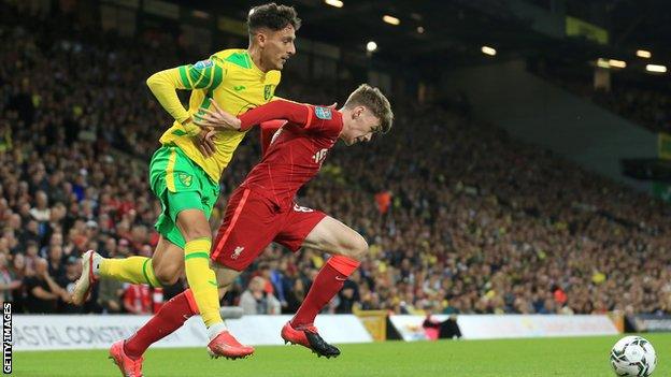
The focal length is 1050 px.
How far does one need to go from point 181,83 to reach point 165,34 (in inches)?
1049

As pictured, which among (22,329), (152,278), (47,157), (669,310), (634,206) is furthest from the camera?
(634,206)

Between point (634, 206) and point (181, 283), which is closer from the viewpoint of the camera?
point (181, 283)

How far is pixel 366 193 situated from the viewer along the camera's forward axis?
30344 mm

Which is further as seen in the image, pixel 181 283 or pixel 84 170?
pixel 84 170

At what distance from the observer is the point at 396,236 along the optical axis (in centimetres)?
2733

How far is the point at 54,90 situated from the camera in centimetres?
2409

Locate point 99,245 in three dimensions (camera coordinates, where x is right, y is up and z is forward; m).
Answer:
(-3.88, -0.94, 17.22)

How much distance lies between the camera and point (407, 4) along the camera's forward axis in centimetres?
3353

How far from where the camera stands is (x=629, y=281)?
101 feet

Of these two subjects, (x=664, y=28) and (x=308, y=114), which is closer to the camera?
(x=308, y=114)

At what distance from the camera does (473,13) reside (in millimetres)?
34312

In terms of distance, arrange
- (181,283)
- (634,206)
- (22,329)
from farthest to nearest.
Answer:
(634,206) > (181,283) > (22,329)

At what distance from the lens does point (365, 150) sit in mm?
33750

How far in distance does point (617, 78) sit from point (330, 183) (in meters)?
22.7

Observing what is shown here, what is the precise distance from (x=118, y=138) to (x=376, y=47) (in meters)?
18.6

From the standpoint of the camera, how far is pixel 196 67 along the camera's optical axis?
7.46 meters

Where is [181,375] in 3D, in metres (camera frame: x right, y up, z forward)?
(-1.34, -1.62, 9.09)

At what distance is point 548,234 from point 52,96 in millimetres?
17066

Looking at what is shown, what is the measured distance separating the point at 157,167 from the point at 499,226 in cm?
2580

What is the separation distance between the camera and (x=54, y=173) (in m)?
19.2

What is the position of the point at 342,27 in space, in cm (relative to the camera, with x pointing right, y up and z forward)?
(25, 587, 3816)

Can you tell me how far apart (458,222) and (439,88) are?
15.7m
